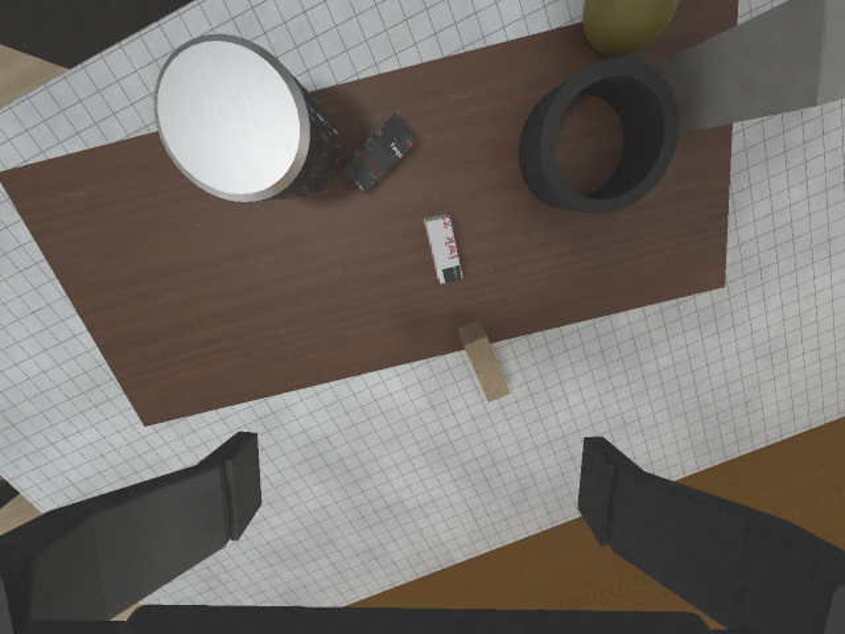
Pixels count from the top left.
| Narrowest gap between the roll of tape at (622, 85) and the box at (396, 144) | 81mm |
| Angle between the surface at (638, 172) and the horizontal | 90 degrees |
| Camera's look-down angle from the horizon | 71 degrees |
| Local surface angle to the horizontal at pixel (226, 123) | 0 degrees |
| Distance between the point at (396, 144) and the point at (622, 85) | 160mm |
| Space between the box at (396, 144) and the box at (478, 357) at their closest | 141mm |
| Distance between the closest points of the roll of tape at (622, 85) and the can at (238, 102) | 139mm |
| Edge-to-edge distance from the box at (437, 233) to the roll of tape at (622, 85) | 69mm |
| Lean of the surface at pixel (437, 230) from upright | 89 degrees |
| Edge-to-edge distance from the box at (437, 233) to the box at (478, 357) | 50mm |
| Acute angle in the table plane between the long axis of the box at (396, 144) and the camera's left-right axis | 42 degrees |
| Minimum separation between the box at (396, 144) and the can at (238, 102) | 5mm |
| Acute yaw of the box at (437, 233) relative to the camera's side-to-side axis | 76 degrees |
